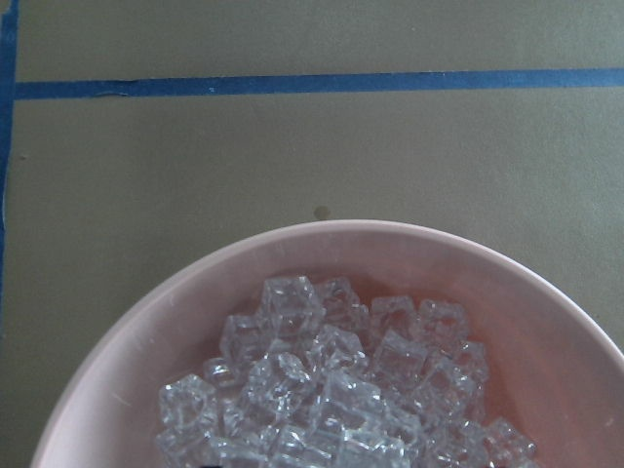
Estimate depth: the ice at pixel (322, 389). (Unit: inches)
7.5 in
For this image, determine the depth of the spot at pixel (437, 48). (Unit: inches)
10.0 in
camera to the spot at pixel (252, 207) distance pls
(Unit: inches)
9.6 in
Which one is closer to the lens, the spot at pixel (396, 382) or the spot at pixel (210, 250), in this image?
the spot at pixel (396, 382)
